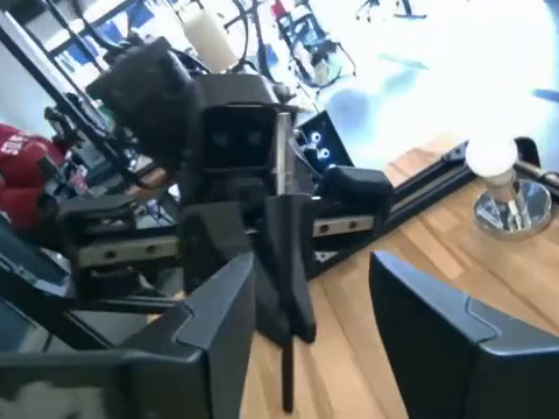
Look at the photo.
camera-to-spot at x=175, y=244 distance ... 0.2 m
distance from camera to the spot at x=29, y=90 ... 3.4 m
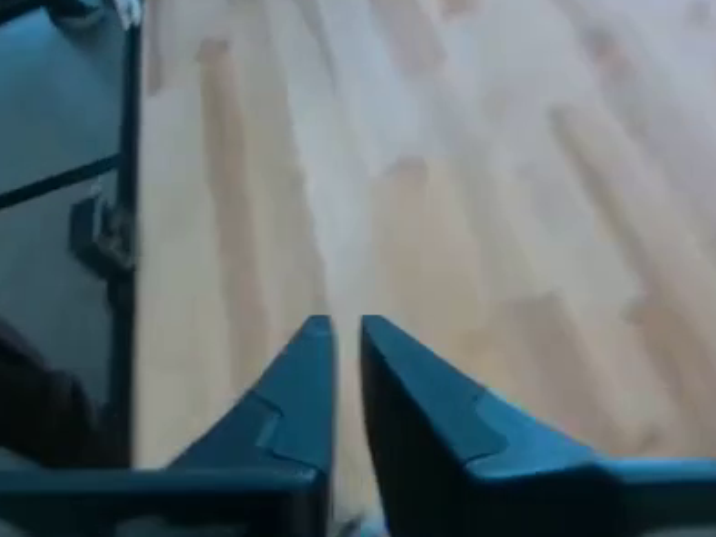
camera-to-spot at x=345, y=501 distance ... 0.3 m
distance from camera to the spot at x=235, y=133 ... 0.5 m
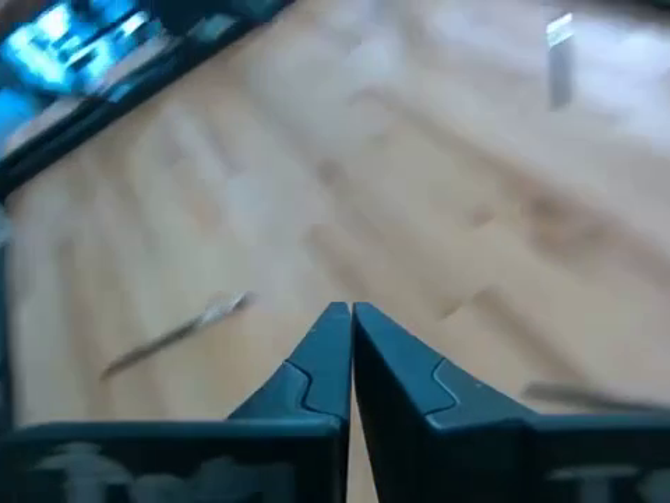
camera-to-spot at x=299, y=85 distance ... 0.6 m
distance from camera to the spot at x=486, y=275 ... 0.4 m
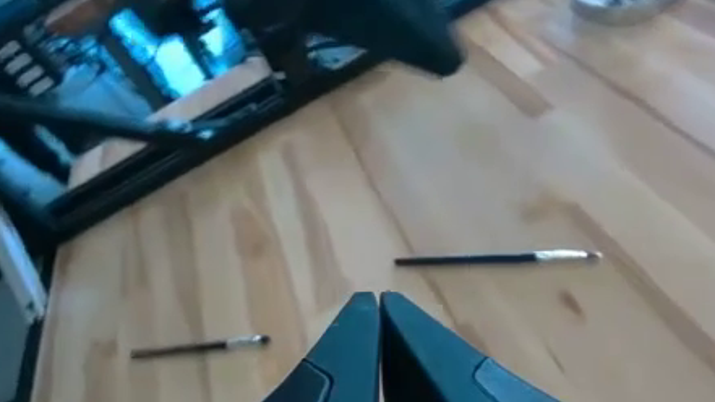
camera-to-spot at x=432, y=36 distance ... 0.2 m
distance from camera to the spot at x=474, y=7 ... 0.6 m
